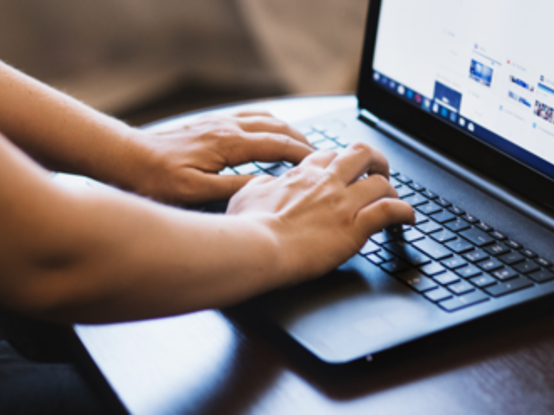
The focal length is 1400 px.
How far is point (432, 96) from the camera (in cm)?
120.2
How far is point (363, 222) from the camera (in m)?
1.036
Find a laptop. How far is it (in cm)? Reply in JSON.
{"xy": [499, 101], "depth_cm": 113.5}
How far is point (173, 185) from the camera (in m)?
1.116
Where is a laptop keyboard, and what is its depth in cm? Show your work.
Location: (440, 242)
Endpoints: (229, 168), (534, 286)
Size in the image = sqrt((534 - 229)^2 + (286 - 168)^2) = 327 px
True size: about 24.5 cm
Depth = focal length * true size / size in the image = 1400 * 24.5 / 327 = 104.9 cm
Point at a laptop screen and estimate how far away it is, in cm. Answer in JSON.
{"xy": [524, 26], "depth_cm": 110.3}
